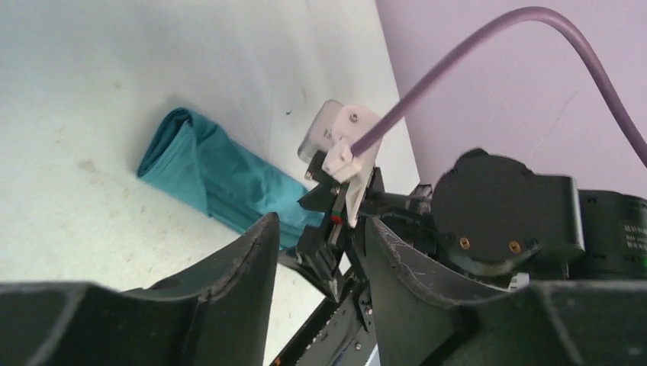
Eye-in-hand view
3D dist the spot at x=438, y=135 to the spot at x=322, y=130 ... 24.4 inches
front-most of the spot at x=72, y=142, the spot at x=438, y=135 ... the spot at x=72, y=142
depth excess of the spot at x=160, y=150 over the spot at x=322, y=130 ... 3.4 inches
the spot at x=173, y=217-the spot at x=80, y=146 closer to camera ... the spot at x=80, y=146
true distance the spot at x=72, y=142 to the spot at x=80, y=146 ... 0.2 inches
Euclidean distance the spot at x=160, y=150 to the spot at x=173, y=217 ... 2.4 inches
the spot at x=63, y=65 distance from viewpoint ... 9.4 inches
